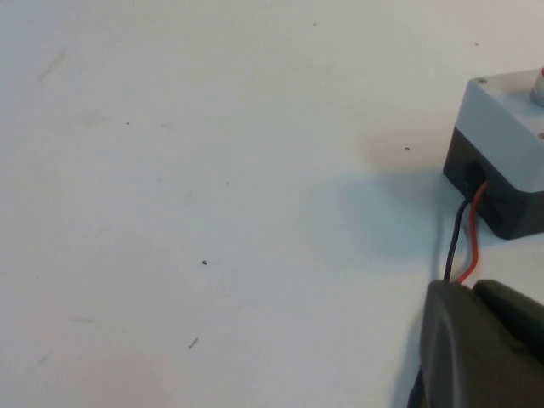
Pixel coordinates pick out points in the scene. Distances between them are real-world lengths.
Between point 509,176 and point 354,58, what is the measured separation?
0.778 ft

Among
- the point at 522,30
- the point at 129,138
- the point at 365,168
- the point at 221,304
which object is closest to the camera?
the point at 221,304

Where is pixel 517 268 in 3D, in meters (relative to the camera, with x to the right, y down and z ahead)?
(0.139, 0.032, 0.288)

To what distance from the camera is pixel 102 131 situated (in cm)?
39.7

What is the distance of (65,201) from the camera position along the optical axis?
13.25 inches

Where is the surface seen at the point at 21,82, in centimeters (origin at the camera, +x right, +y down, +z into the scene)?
(-21.6, -11.3, 45.8)

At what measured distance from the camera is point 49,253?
11.89 inches

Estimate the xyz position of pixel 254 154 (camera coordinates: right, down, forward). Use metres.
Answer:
(-0.009, -0.041, 0.371)

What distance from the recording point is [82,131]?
39.8 centimetres

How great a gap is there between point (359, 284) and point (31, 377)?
169 mm

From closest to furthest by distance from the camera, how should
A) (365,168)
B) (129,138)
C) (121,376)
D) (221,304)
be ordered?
(121,376) < (221,304) < (365,168) < (129,138)

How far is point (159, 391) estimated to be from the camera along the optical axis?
0.774 feet

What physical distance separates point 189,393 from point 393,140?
0.777 feet

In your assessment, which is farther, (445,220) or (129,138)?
(129,138)

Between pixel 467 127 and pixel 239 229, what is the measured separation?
151 mm

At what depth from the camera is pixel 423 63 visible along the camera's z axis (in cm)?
47.0

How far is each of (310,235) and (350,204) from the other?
0.038 metres

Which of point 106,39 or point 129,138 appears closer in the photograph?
point 129,138

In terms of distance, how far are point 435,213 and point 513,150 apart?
0.062 m

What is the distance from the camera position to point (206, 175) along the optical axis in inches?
13.93

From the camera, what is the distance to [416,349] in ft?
0.820

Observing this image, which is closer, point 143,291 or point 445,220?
point 143,291

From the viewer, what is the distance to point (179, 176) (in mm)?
354
